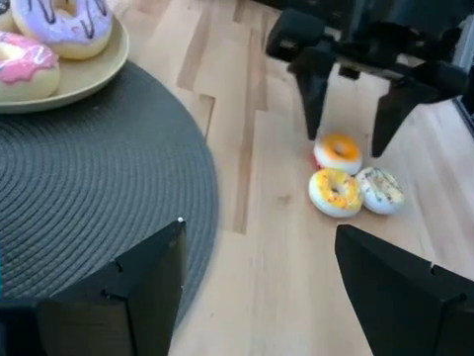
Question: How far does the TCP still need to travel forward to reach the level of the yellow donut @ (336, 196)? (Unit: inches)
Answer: about 5.9 in

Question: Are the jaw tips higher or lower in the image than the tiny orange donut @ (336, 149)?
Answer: lower

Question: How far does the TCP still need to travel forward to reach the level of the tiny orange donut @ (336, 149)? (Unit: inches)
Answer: about 8.2 in

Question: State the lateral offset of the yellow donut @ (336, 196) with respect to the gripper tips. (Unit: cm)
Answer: right: 7.2 cm

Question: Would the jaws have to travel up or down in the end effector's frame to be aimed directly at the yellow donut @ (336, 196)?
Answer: down

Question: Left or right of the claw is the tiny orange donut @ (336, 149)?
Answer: right

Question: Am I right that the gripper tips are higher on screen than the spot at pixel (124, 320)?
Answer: yes

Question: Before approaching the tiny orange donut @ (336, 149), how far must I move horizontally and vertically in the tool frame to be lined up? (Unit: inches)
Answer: right: 3.4 in and down: 0.9 in

